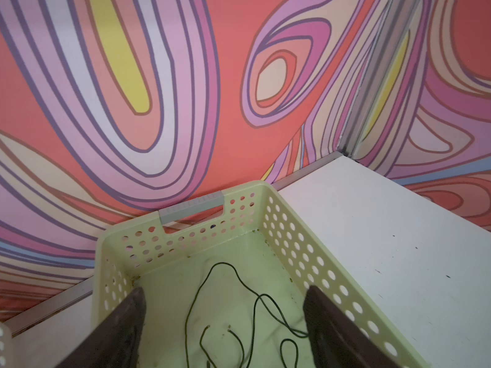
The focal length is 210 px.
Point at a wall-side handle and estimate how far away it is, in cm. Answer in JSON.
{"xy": [191, 207], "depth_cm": 25.0}
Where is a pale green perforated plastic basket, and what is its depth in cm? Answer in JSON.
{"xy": [259, 236], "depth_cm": 31.3}
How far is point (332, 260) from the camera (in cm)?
19.6
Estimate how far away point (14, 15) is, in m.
0.152
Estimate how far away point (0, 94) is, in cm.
16.7
